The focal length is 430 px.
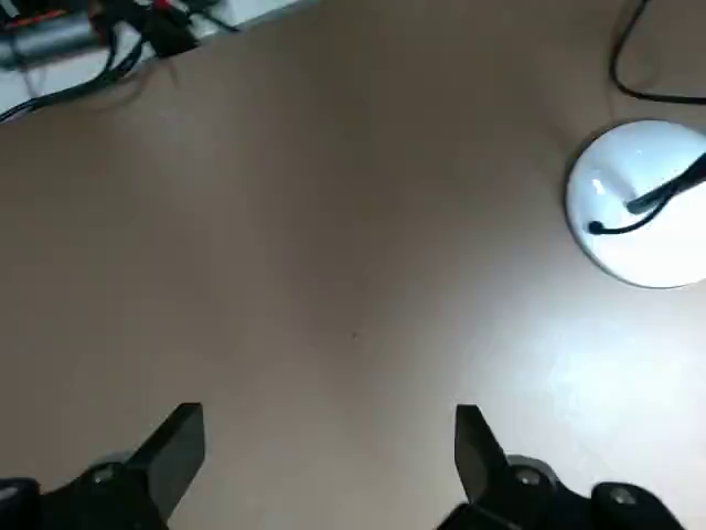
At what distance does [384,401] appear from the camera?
34.2cm

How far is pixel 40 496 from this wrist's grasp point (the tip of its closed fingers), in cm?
8.7

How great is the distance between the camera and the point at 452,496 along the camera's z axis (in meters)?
0.330

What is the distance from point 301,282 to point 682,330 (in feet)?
1.024

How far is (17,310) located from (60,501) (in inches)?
13.73

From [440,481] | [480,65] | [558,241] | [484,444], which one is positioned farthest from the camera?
[480,65]

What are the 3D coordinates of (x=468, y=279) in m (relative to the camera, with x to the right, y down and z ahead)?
(0.094, 0.007, 0.355)

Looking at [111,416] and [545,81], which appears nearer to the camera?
[111,416]

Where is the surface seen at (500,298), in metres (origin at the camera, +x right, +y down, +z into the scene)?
(0.119, 0.023, 0.352)

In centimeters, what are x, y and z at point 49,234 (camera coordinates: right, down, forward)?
(-26.7, -3.2, 37.1)

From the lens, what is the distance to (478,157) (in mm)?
370

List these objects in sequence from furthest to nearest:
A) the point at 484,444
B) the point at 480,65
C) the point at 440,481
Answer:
the point at 480,65, the point at 440,481, the point at 484,444

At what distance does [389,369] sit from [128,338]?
0.219m

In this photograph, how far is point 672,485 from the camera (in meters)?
0.326

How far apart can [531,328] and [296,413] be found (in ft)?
0.663

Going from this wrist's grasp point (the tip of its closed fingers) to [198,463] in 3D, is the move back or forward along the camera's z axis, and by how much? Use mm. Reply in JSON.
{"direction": "back", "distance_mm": 20}

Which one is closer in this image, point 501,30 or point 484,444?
point 484,444

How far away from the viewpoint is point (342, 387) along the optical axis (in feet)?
1.131

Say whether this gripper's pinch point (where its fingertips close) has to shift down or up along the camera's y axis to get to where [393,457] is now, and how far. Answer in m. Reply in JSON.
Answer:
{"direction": "down", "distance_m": 0.096}

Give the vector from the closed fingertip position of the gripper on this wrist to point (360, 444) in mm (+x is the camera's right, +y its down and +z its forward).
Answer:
(12, 86, 182)

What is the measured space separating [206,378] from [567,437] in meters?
0.292

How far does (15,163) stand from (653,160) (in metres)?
0.556

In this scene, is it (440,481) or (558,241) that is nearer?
(440,481)

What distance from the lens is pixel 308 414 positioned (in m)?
0.342

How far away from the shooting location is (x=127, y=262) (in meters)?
0.365

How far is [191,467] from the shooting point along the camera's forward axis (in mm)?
130

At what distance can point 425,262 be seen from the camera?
358mm
